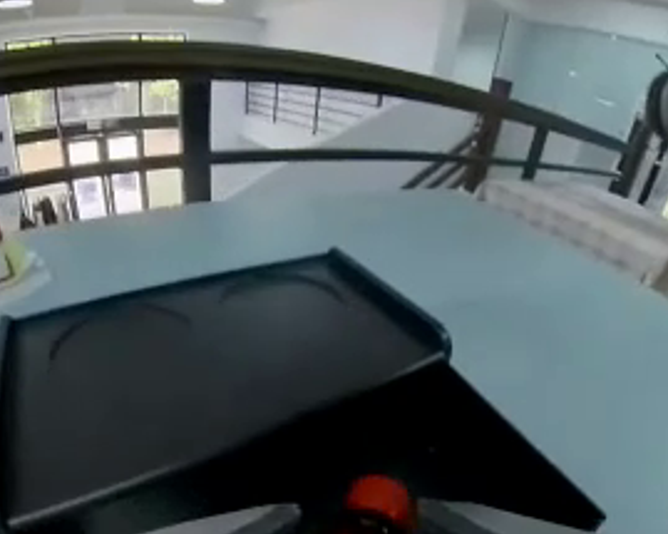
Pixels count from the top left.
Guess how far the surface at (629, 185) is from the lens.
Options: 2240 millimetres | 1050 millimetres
2240 millimetres
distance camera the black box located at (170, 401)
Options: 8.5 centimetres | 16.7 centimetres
16.7 centimetres
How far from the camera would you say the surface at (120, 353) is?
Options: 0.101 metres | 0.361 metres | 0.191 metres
0.191 metres
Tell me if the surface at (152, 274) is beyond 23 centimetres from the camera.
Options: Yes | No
Yes
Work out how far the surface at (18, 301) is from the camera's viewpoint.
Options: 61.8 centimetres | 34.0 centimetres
34.0 centimetres
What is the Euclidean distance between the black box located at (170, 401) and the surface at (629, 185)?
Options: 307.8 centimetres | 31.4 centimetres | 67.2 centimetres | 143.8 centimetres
307.8 centimetres
